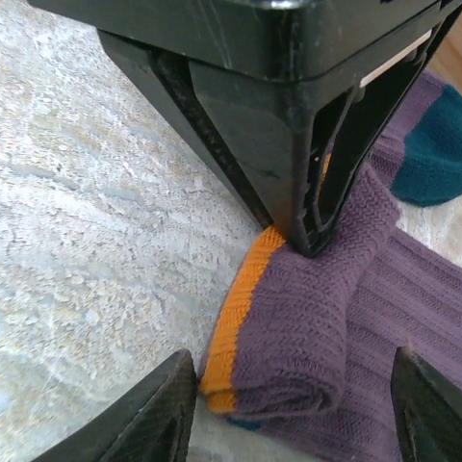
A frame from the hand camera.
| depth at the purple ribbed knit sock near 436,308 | 14.5 cm. |
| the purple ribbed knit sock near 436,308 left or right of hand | Right. |
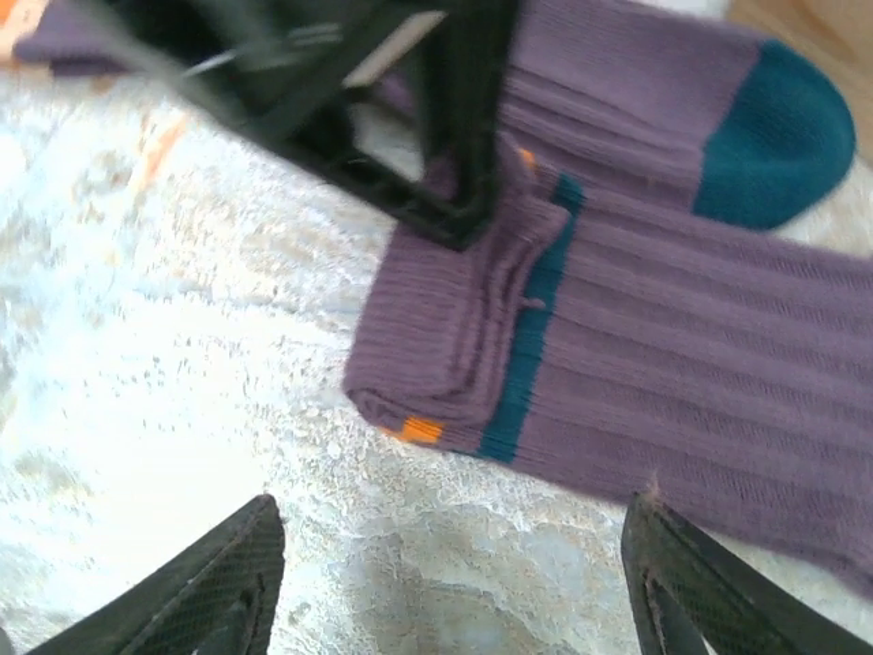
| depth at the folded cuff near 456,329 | 13.4 cm. |
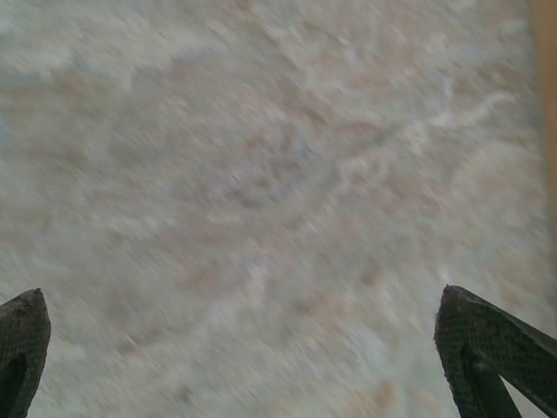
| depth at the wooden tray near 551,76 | 30.8 cm. |
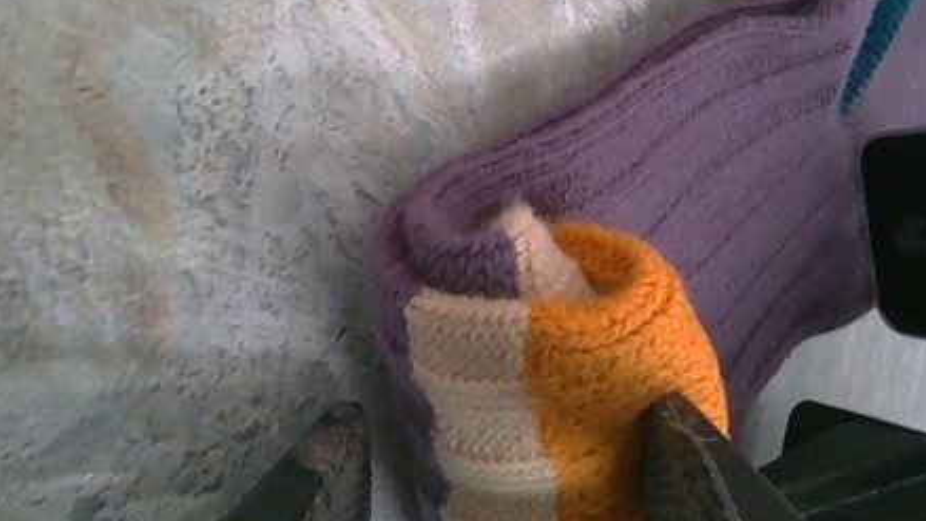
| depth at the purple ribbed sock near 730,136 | 13.7 cm. |
